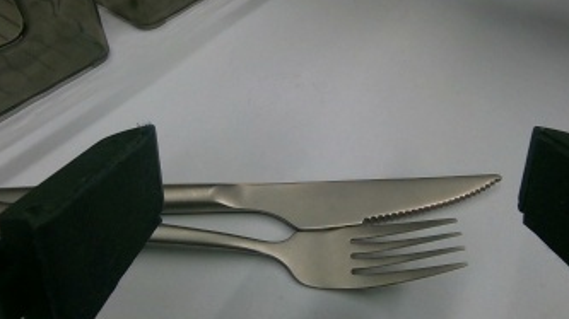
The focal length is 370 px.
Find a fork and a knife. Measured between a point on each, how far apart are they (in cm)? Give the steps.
Fork: at (335, 258), depth ≈ 14.1 cm
Knife: at (316, 203), depth ≈ 15.6 cm
Difference across the image ≈ 1.9 cm
Depth difference = 15.6 − 14.1 = 1.5 cm
Distance = √(difference across the image² + depth difference²) = √(1.9² + 1.5²) = 2.4 cm
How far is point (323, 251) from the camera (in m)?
0.142
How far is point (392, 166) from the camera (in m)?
0.176
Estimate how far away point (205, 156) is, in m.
0.167
